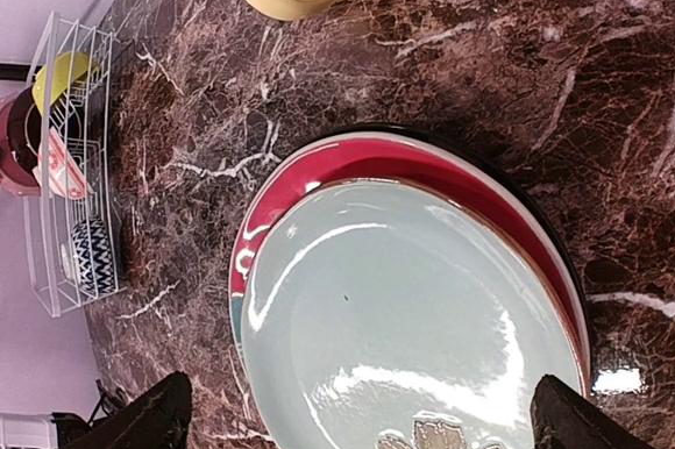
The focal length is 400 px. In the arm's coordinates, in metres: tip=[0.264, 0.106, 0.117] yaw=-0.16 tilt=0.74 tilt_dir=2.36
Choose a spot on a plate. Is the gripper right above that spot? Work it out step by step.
Plate: at (393, 312)
Spot straight below the gripper: (470, 325)
Offset right in the picture ≈ -0.039 m
Offset up in the picture ≈ -0.002 m
Picture right, in the arm's axes = (cos(yaw), sin(yaw)) = (cos(-0.16), sin(-0.16)) = (0.987, -0.159)
Picture up, in the arm's axes = (-sin(yaw), cos(yaw)) = (0.159, 0.987)
Move = offset right × picture right + offset up × picture up = -0.039 × (0.987, -0.159) + (-0.002) × (0.159, 0.987) = (-0.039, 0.004) m
Target = tip + move = (0.264, 0.106) + (-0.039, 0.004) = (0.225, 0.110) m
Distance to move = √((-0.039)² + 0.004²) = 0.039 m
Lined up (within 0.02 m)? 0.039 ≥ 0.02, so no
